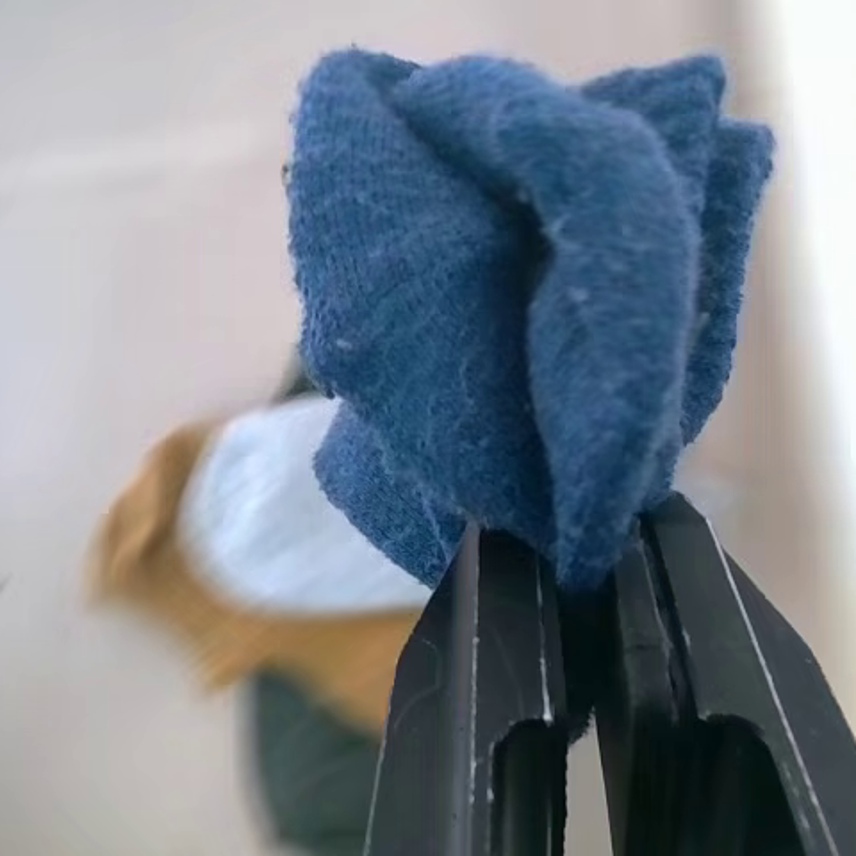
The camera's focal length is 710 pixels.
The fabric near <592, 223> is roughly two inches across.
